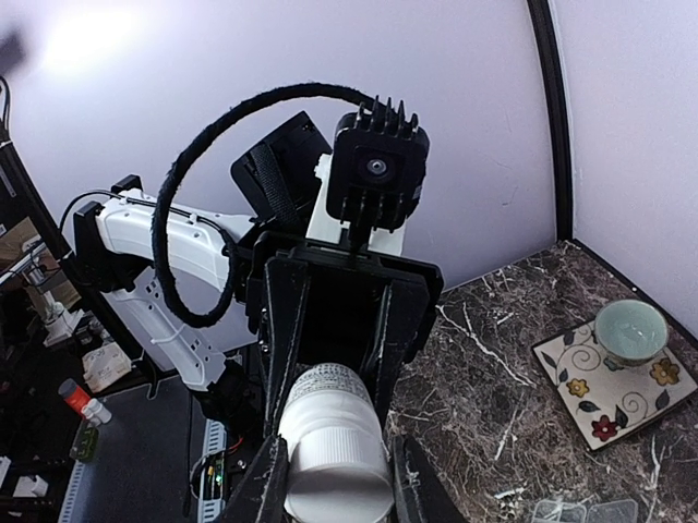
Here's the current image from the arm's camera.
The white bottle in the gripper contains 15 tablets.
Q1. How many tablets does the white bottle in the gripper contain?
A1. The white bottle in the gripper contains 15 tablets.

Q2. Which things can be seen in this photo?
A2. There is a black and white robot arm with a camera, a white bottle, a pale teal cup, a flowered tile and a dark marbled table.

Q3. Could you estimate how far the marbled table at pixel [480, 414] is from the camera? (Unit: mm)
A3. 486 mm

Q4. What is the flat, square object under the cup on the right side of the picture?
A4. A tile with a floral pattern

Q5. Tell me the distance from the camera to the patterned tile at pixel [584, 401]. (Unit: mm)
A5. 421 mm

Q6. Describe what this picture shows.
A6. A robot arm with a black gripper and a camera is at a white bottle, beside a dark marbled surface where a pale teal cup sits on a flowered tile.

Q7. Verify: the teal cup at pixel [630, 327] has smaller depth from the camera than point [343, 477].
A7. No

